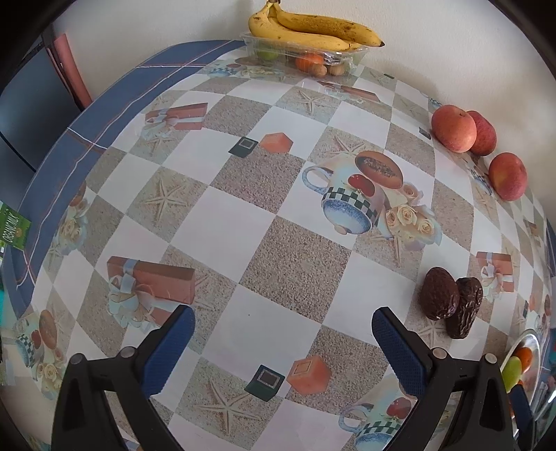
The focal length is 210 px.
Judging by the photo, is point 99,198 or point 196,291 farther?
point 99,198

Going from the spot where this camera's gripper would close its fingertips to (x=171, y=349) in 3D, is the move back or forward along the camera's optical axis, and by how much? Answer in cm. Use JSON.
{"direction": "back", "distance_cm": 5.3}

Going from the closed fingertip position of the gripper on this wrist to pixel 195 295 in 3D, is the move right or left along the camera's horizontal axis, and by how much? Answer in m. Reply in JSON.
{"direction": "left", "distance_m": 0.062}

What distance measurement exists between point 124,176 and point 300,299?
0.21 m

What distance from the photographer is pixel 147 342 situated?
6.9 cm

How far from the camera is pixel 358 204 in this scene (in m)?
0.17

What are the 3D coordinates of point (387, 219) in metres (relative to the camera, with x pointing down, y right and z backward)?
(-0.022, 0.092, -0.168)

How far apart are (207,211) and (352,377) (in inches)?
6.75

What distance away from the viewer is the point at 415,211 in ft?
0.56

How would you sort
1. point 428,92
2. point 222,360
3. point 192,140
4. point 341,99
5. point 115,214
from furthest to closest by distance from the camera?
point 428,92
point 341,99
point 192,140
point 115,214
point 222,360

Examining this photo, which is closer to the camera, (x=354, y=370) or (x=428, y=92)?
(x=354, y=370)

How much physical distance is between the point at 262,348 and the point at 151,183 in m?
0.18

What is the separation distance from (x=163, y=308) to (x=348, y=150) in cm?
21.5

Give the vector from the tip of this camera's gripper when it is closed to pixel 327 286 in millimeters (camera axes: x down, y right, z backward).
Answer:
(-4, 34, -19)

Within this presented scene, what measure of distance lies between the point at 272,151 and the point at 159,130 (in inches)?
5.67

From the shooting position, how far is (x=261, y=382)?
0.12 meters

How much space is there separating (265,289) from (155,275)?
3.47 inches

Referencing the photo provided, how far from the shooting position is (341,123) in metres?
0.20

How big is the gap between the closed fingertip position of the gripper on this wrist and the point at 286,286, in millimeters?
19

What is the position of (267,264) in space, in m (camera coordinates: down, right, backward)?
(0.015, -0.010, -0.153)

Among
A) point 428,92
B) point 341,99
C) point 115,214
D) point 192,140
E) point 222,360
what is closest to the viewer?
point 222,360

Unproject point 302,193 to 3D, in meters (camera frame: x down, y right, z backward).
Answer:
(-0.042, 0.018, -0.173)

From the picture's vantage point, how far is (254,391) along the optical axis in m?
0.12

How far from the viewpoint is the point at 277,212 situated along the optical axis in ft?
0.55

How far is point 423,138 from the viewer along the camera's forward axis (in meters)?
0.21

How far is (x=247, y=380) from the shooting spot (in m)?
0.12

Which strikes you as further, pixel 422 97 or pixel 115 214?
pixel 422 97
